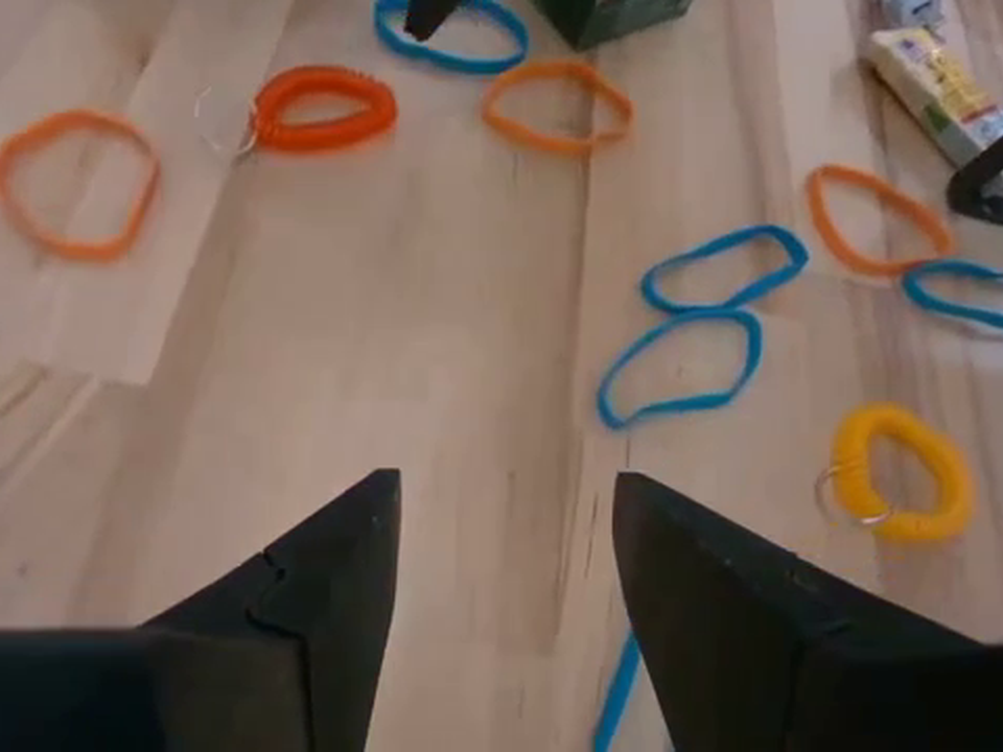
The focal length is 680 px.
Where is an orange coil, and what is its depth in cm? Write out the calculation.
Position in the image: (310, 80)
Edges: (253, 108), (395, 108)
Size in pixels = 395 - 253 = 142 px
True size ~ 5.6 cm
Distance = focal length * true size / size in pixels = 680 * 5.6 / 142 = 26.8 cm
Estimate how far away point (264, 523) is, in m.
0.204
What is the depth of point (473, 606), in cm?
20.3
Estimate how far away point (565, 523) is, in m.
0.219
